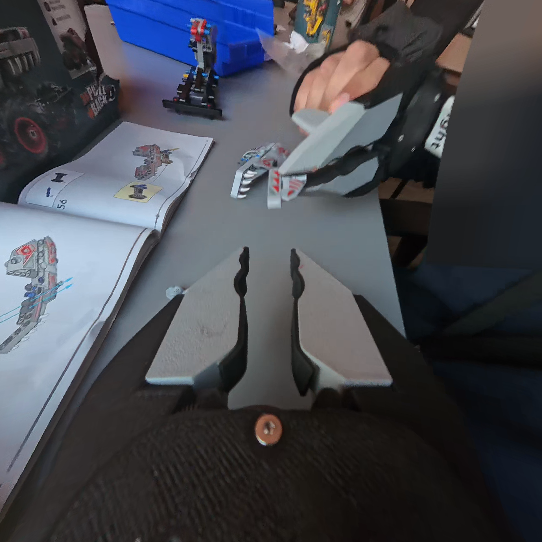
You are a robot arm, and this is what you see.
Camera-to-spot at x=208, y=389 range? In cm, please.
about 6.6 cm

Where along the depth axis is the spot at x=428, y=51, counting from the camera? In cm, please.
about 80.3 cm

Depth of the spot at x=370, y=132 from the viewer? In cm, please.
about 15.9 cm

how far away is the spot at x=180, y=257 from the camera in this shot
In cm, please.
about 20.7 cm

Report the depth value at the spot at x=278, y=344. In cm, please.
about 17.6 cm

